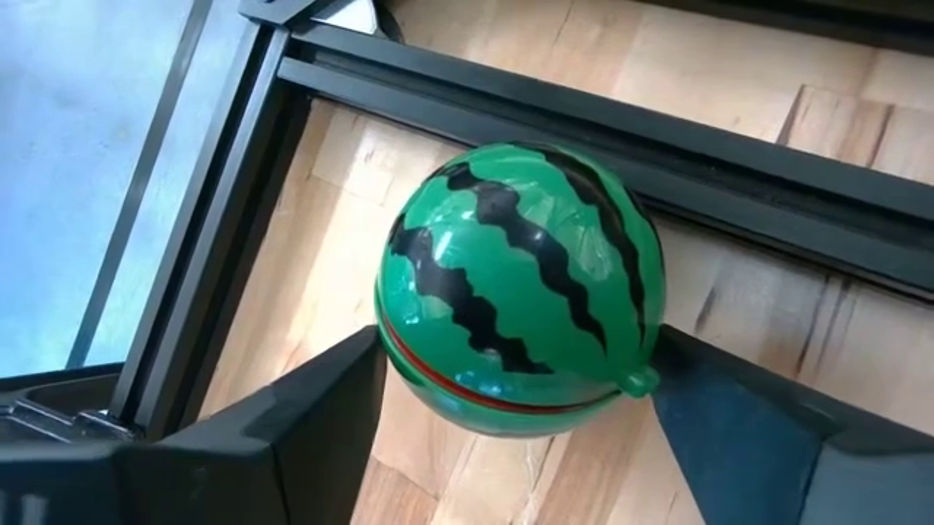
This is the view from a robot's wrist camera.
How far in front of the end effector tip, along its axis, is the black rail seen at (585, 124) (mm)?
29mm.
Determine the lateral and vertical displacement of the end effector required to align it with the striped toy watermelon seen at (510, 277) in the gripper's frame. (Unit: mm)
Left: 5mm; up: 25mm.
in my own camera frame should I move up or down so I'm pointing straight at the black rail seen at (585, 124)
Up.
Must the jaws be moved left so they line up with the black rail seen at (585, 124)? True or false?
False.
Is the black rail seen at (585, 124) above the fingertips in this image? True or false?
True.
